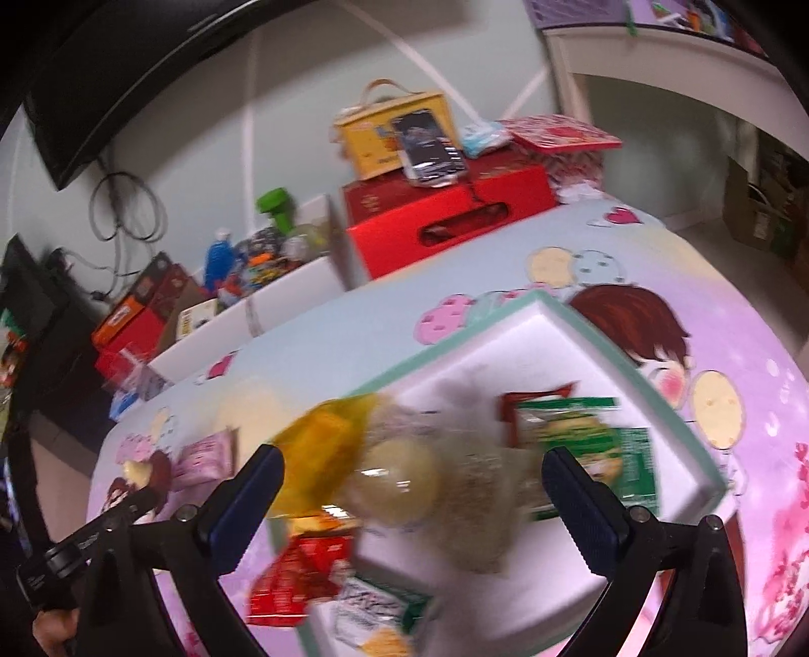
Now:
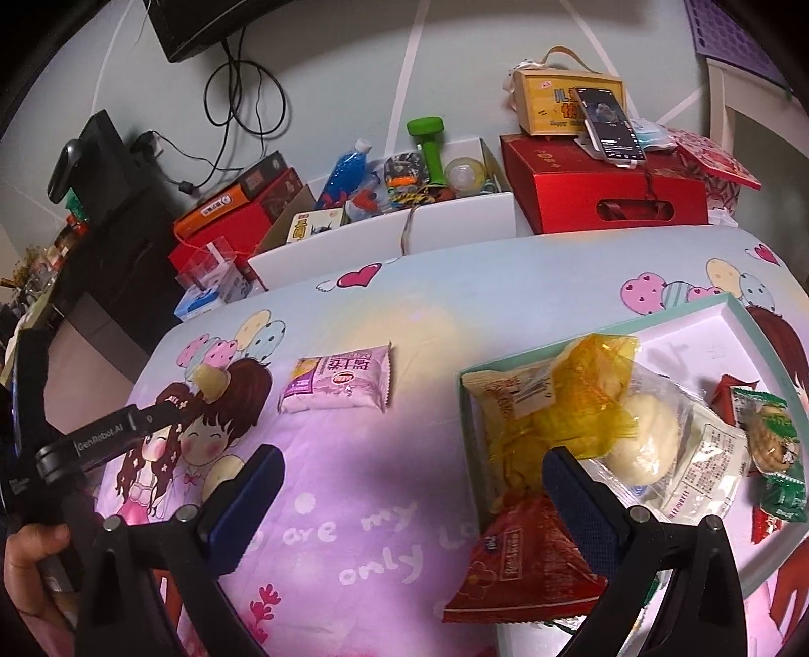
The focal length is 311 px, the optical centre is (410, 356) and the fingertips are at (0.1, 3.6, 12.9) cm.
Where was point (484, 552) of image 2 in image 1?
[260, 577]
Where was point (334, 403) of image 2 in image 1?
[199, 478]
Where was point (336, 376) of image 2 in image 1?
[194, 459]
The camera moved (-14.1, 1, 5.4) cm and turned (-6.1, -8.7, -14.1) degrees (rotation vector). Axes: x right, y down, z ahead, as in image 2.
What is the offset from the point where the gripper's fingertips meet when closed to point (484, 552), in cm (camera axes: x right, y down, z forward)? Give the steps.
In image 1: (260, 577)
Lens distortion: too large to triangulate
Depth ~ 12.4 cm
Right of the camera ~ 3.5 cm
Down from the camera ~ 9.4 cm
Offset = (right, down, depth) - fingertips = (3.5, 9.4, 12.4) - (0.1, 3.6, 12.9) = (3.4, 5.8, -0.5) cm
Between the fingers? no
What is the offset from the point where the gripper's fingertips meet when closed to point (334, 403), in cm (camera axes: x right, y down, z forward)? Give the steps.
In image 1: (199, 478)
Lens distortion: too large to triangulate
Depth ~ 24.1 cm
Right of the camera = (x - centre x) * depth / focal length = (334 - 410) * 24.1 / 311 = -5.9 cm
Down from the camera = (y - centre y) * depth / focal length = (403 - 356) * 24.1 / 311 = 3.6 cm
Offset = (right, down, depth) - fingertips = (-5.9, 3.6, 24.1) - (0.1, 3.6, 12.9) = (-6.0, 0.0, 11.2) cm
Between the fingers? no
